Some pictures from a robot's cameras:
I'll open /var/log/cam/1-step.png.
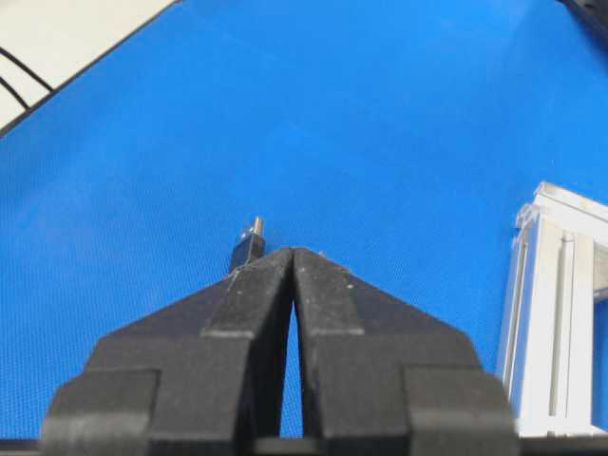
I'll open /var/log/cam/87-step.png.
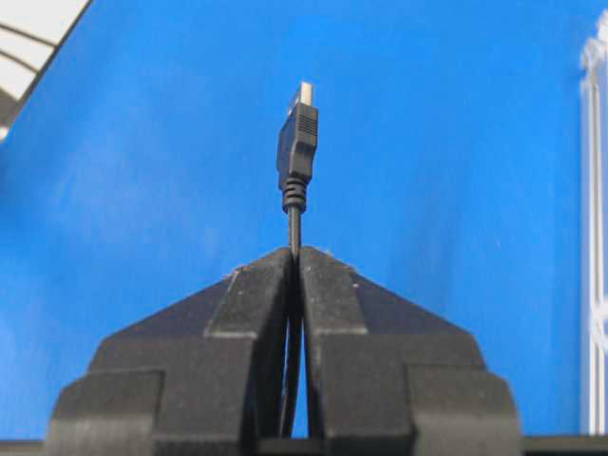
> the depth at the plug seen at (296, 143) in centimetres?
16.6cm.
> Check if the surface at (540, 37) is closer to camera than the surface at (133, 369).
No.
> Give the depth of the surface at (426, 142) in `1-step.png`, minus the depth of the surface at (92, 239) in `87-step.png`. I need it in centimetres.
10.9cm.
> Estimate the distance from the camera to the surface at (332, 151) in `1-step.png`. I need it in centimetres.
34.4cm.
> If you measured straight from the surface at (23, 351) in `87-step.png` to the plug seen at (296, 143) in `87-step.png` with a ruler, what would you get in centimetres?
14.2cm.
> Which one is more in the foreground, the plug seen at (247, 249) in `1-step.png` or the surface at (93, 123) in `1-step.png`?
The plug seen at (247, 249) in `1-step.png`.
